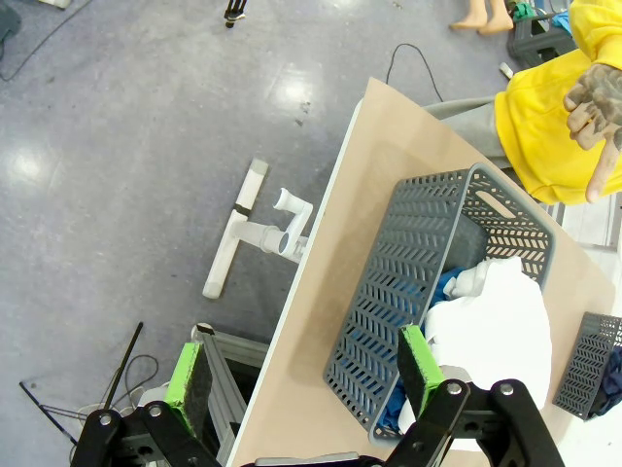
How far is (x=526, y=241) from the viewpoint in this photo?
0.445 meters

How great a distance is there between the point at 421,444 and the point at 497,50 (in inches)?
91.78

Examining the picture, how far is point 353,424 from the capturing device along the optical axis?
44.9 cm

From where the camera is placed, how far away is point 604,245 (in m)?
1.720

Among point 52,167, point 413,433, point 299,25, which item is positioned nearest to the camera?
point 413,433

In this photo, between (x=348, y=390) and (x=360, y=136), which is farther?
(x=360, y=136)

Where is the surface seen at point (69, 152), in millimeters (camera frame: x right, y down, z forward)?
(-812, -283, 969)

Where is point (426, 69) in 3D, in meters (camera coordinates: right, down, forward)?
(0.562, -0.805, 1.510)

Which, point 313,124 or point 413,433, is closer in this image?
point 413,433

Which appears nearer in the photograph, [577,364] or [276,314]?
[577,364]

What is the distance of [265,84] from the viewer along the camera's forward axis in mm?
1219

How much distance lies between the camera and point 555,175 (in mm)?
633

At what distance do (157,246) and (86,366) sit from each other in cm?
54.1

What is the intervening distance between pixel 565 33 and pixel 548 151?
5.299ft

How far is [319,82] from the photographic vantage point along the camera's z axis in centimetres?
130.1

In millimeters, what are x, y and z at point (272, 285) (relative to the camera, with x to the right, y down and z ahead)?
(-141, 186, 1310)

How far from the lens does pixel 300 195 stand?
1319mm

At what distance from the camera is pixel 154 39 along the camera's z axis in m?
1.033

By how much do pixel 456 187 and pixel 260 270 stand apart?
1.030 metres

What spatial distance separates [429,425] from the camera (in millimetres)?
78

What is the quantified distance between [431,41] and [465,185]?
1.592 meters

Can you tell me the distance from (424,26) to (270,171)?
1111mm

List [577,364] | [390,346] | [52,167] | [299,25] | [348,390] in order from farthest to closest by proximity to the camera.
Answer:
[299,25] → [52,167] → [577,364] → [348,390] → [390,346]
